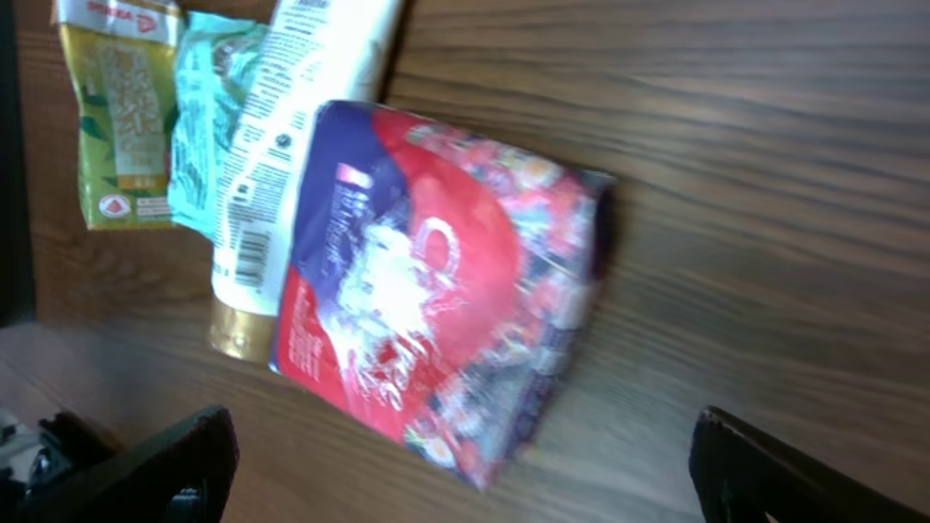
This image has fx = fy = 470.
Relative to the end effector, the yellow-green pack located at (121, 35) falls on the left.
The yellow-green pack located at (121, 35) sits 10in from the camera.
The end-effector-frame vertical offset from the gripper line to the yellow-green pack located at (121, 35) comes out to 3in up.
